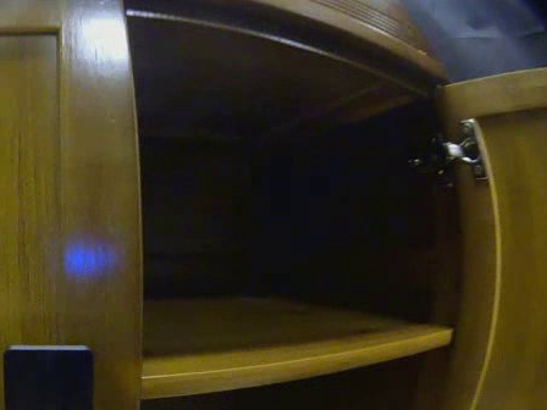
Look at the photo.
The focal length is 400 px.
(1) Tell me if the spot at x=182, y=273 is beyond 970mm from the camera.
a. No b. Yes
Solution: a
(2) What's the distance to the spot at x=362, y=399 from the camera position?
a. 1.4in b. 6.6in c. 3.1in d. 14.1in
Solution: d
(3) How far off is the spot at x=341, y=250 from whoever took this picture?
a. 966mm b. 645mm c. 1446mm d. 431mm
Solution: d
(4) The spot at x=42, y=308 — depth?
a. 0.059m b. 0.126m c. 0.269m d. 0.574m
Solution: b
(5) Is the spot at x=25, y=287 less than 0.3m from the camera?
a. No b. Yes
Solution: b
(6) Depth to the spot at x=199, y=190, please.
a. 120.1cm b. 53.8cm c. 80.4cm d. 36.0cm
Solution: b
